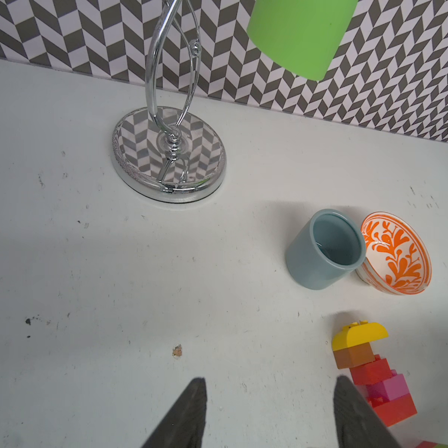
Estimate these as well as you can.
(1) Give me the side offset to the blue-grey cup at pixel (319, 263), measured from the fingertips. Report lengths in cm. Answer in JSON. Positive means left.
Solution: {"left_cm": -6.9}
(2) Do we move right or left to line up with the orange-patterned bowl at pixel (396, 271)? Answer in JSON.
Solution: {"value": "right"}
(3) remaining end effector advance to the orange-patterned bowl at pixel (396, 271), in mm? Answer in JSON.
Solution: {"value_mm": 254}
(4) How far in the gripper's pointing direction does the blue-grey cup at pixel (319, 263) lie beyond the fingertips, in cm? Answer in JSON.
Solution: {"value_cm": 17.9}
